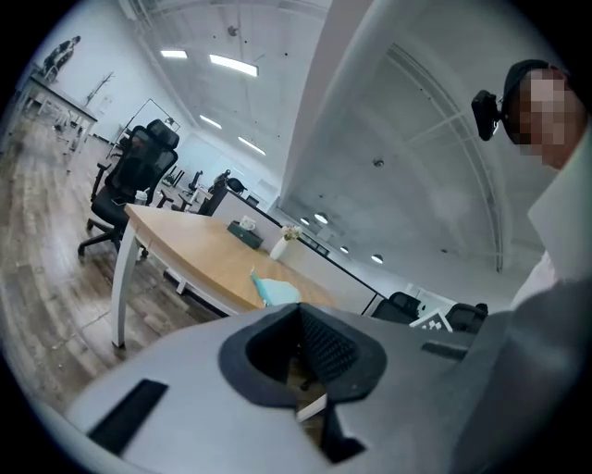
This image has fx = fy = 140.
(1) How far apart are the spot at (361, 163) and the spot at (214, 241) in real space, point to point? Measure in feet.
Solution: 11.8
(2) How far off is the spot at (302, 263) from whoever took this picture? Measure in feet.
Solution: 3.9
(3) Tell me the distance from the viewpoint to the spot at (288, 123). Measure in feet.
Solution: 10.2
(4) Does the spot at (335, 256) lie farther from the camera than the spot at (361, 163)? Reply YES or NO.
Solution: YES.
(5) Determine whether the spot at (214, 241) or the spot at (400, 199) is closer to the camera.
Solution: spot at (214, 241)
